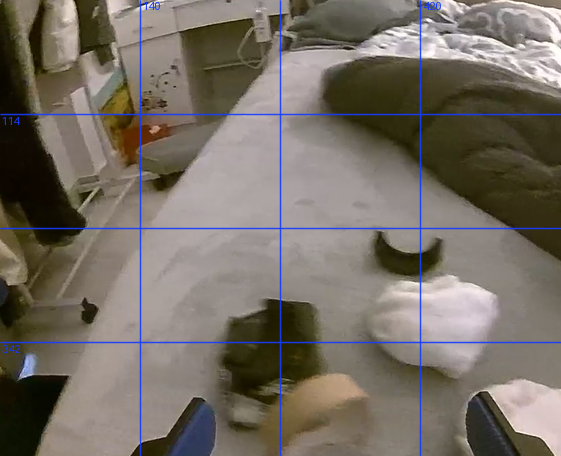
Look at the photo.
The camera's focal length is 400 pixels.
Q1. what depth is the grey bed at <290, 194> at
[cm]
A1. Approximately 39 centimetres.

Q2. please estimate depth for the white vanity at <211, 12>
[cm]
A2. I'd estimate 148 centimetres.

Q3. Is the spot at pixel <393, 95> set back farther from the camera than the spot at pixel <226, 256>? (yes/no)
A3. yes

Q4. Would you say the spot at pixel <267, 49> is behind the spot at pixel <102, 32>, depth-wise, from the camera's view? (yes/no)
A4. yes

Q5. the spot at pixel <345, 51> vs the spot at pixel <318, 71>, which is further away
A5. The spot at pixel <345, 51> is deeper.

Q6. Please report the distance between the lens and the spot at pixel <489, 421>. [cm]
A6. Estimated at 8 centimetres.

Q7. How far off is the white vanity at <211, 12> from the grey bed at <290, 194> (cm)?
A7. Estimated: 144 centimetres.

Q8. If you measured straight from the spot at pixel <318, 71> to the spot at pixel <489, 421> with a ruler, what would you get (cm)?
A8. I get 85 centimetres.

